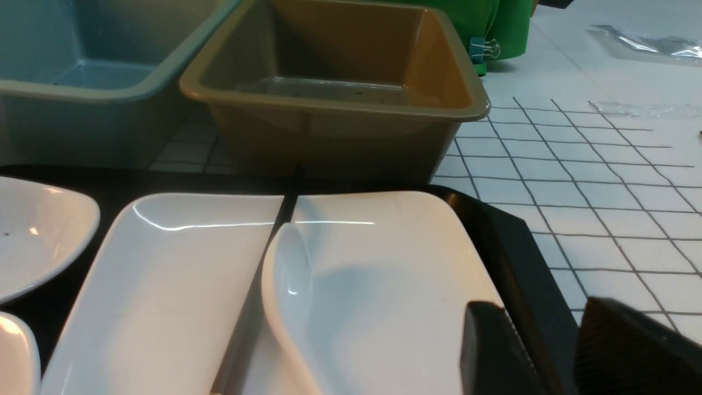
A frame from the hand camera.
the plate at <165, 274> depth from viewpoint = 31 centimeters.
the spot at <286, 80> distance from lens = 61 centimeters.
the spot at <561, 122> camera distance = 58 centimeters.
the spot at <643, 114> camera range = 61 centimeters.
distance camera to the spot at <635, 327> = 9 centimeters.
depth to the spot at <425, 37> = 58 centimeters.
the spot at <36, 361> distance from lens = 24 centimeters.
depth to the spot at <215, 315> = 29 centimeters.
